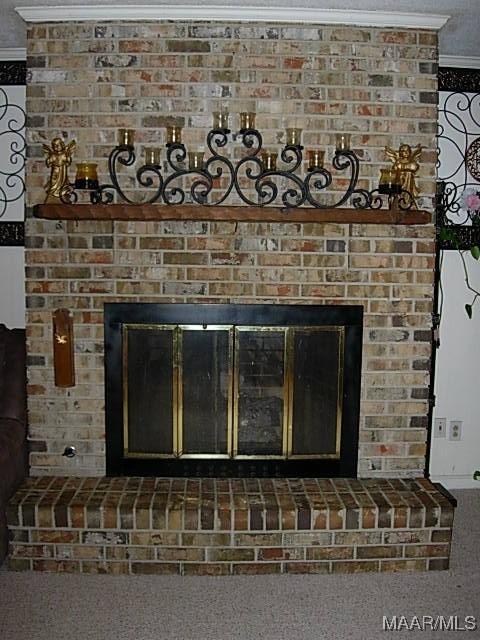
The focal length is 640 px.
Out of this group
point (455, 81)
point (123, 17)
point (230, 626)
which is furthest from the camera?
point (455, 81)

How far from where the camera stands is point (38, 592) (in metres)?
2.54

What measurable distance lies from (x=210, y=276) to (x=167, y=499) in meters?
1.00

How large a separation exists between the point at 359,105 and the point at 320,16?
411 mm

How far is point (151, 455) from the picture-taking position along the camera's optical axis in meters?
3.03

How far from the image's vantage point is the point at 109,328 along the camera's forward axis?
295 cm

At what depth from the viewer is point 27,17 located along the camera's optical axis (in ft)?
9.18

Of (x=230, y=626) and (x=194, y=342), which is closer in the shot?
(x=230, y=626)

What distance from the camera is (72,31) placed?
2820 millimetres

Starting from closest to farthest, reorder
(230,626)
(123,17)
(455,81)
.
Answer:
(230,626) < (123,17) < (455,81)

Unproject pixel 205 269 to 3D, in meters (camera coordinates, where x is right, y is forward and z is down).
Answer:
(-0.16, 2.92, -0.23)

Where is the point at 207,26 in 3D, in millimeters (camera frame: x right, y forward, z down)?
(-142, 2805, -1287)

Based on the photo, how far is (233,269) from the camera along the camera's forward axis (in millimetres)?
2926

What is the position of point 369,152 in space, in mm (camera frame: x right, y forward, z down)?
(585, 2891, -757)

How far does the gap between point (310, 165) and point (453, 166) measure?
42.1 inches

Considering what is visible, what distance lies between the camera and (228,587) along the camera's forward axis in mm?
2617

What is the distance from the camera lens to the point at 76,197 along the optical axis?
2.88 meters

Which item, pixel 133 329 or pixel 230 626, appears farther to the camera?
pixel 133 329

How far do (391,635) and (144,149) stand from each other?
2197 millimetres

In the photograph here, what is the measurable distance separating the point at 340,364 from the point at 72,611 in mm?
1535

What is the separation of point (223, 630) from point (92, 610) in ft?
1.68

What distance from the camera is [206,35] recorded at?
281 centimetres

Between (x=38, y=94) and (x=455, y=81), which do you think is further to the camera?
(x=455, y=81)
